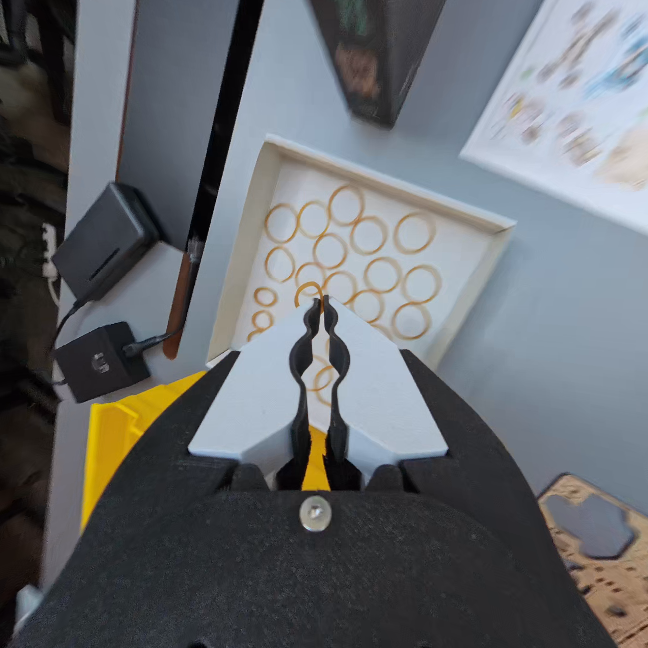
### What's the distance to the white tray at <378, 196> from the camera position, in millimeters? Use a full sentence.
Along the camera's viewing axis, the white tray at <378, 196> is 201 mm out.

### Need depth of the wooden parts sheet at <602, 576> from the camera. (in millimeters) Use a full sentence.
The wooden parts sheet at <602, 576> appears at a camera distance of 212 mm.

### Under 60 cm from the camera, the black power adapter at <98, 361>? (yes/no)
yes

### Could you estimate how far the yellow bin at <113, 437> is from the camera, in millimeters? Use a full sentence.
From where the picture was taken, the yellow bin at <113, 437> is about 212 mm away.

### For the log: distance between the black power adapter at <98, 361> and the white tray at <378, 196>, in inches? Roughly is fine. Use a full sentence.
From the black power adapter at <98, 361> to the white tray at <378, 196> it is 13 in.

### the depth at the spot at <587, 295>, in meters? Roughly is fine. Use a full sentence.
The spot at <587, 295> appears at a camera distance of 0.18 m.

